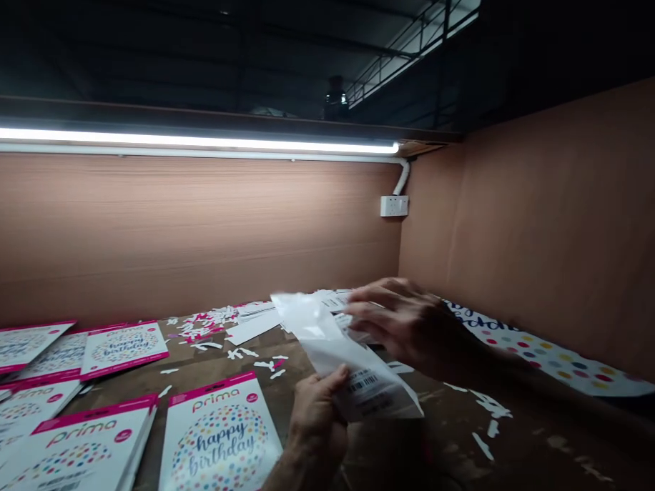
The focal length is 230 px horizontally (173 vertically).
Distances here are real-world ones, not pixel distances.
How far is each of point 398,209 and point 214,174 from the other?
59.0 centimetres

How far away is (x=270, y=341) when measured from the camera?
0.511 m

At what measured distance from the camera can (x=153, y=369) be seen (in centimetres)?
40.2

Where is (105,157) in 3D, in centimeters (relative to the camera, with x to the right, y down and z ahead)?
(-48.7, -25.6, 42.9)

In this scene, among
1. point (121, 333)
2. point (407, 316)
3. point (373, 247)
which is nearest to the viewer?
point (407, 316)

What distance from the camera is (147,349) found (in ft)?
1.470

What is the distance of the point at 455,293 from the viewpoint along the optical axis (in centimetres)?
70.0

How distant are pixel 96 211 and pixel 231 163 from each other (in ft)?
1.176

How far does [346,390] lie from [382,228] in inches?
26.21

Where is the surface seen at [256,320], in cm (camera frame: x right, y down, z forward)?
(-19.1, 26.5, 58.5)

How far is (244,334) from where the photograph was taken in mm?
526

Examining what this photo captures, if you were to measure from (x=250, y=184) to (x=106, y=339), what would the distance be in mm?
609

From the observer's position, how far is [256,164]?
1.896 feet

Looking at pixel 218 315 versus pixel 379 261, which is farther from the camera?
pixel 379 261

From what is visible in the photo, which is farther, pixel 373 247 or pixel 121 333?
pixel 373 247

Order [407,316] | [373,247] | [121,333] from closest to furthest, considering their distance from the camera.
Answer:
[407,316] < [121,333] < [373,247]

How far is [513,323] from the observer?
1.921 ft

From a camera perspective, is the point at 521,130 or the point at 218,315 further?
the point at 218,315

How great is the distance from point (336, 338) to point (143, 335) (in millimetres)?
501

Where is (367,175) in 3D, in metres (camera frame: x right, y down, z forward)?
(0.123, -0.297, 0.737)

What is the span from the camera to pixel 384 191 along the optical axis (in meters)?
0.777

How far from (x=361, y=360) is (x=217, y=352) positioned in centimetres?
34.0

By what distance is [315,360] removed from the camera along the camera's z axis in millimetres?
293
